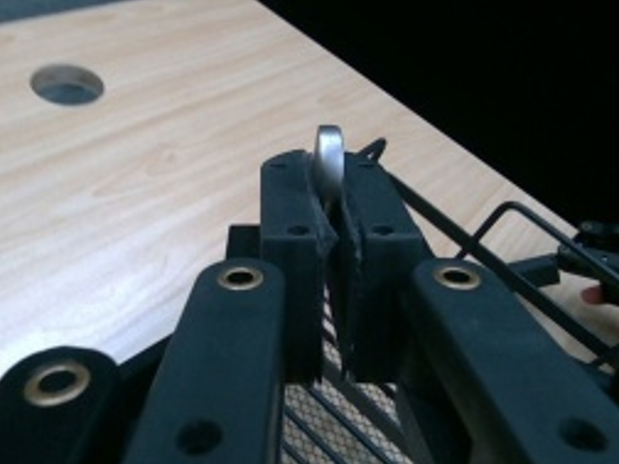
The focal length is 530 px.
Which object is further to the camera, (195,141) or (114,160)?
(195,141)

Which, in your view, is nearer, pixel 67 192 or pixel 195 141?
pixel 67 192

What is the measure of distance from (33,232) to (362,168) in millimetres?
238

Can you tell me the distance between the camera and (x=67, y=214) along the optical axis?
0.299 meters

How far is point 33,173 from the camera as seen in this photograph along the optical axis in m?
0.310

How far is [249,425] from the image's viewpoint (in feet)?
0.174

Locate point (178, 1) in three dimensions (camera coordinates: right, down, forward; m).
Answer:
(-0.127, -0.223, 0.499)

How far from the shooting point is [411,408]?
82mm

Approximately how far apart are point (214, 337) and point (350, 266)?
3.2cm

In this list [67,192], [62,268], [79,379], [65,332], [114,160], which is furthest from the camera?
[114,160]

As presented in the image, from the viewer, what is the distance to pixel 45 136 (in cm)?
33.3

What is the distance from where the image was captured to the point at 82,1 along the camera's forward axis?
5.240 ft

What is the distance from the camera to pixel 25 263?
27.0cm

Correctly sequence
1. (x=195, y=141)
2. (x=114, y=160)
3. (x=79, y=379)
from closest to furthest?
(x=79, y=379) → (x=114, y=160) → (x=195, y=141)

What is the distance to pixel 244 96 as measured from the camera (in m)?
0.430

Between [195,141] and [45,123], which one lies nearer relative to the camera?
[45,123]

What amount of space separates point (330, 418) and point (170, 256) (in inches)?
4.94

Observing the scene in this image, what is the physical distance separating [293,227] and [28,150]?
0.294m

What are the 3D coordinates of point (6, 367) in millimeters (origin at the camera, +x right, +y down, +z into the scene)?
(-138, 61, 235)

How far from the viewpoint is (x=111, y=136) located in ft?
1.154

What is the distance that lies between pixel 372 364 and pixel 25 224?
0.258m

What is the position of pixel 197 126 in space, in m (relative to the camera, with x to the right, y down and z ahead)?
(-0.083, -0.078, 0.387)

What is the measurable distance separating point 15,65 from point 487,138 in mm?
943
